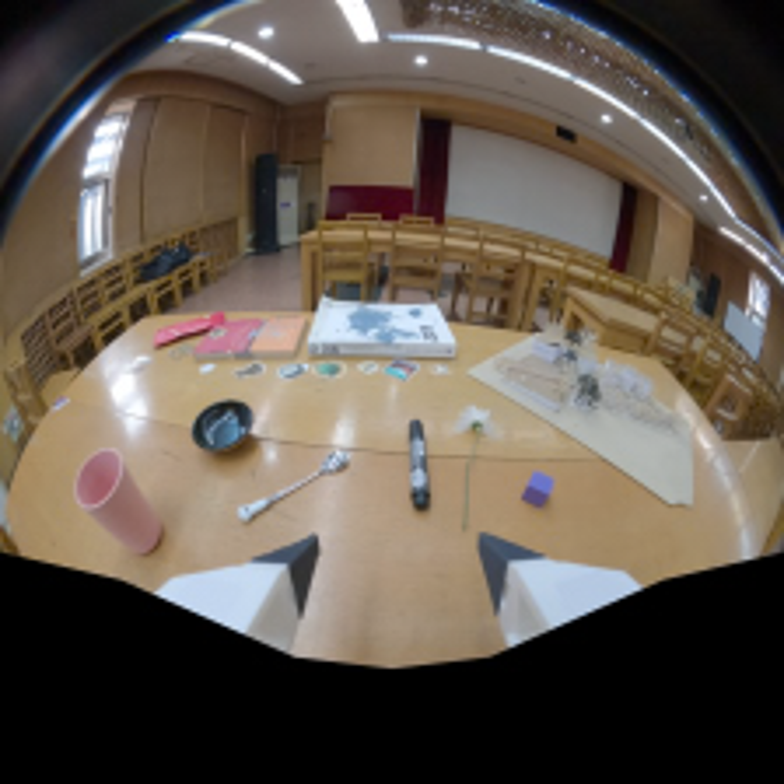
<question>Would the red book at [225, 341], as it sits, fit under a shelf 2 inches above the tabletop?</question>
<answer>Yes</answer>
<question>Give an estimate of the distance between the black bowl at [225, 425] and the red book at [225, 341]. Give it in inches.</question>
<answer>10.4</answer>
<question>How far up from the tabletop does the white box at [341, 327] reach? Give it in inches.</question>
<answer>1.4</answer>
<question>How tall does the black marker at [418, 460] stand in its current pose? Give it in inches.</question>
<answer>0.8</answer>
